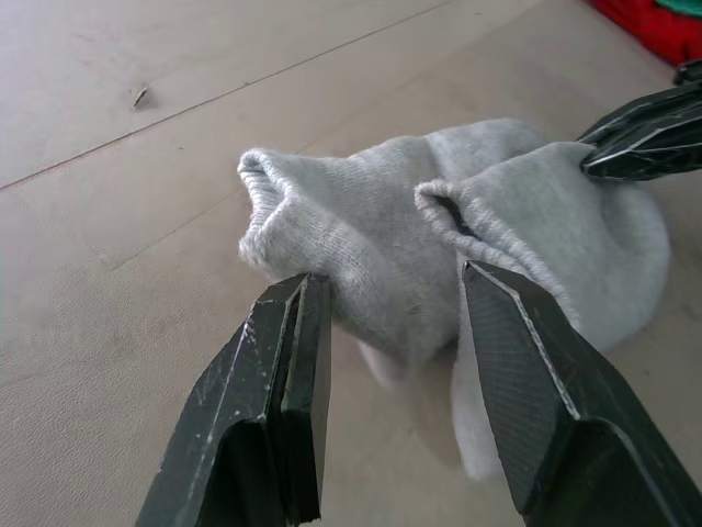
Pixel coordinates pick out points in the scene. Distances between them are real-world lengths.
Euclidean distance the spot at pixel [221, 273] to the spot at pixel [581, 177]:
14.7 centimetres
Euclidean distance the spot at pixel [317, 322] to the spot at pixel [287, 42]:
20.3 centimetres
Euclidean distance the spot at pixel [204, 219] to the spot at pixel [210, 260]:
2.0 centimetres
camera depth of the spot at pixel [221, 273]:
15.5 centimetres
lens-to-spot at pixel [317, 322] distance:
7.6 centimetres
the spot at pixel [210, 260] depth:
15.7 centimetres
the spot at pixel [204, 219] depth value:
16.8 centimetres
